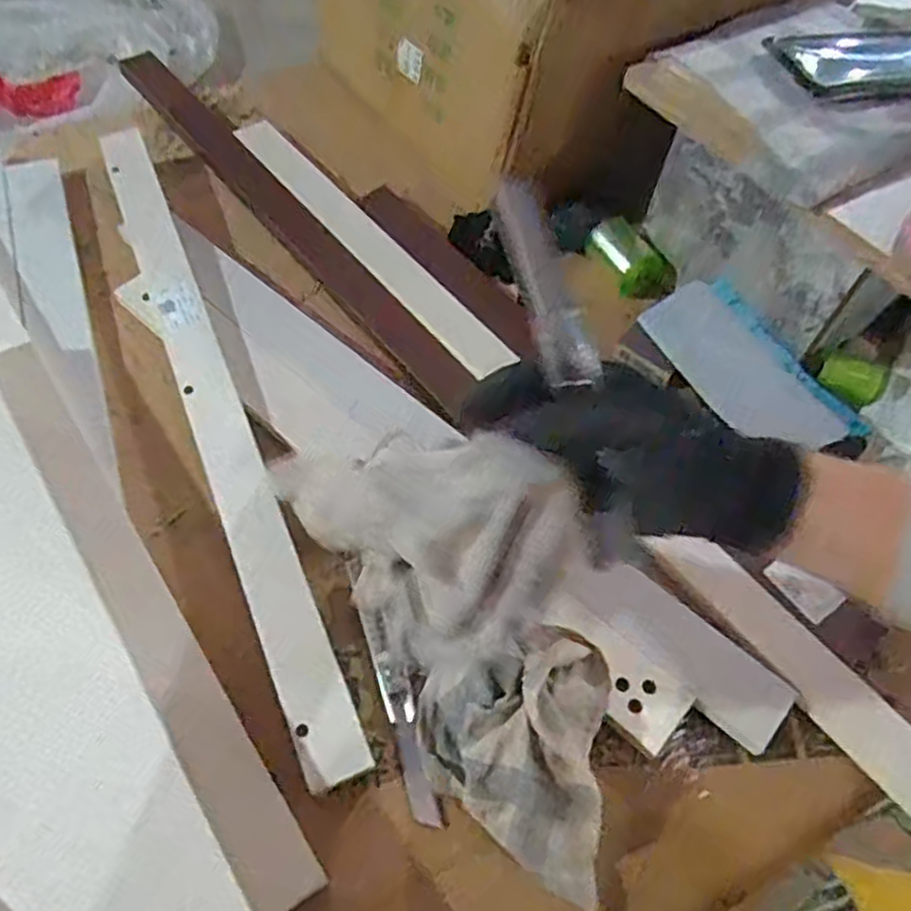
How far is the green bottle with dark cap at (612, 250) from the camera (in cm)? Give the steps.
Endpoints: (554, 206), (674, 290)
Actual size ≈ 16.8 cm
Size in pixels = sqrt((674 - 554)^2 + (290 - 206)^2) = 146 px
Focal length ≈ 750 px
Distance from the camera = focal length * actual size / size in pixels = 750 * 16.8 / 146 = 86.3 cm
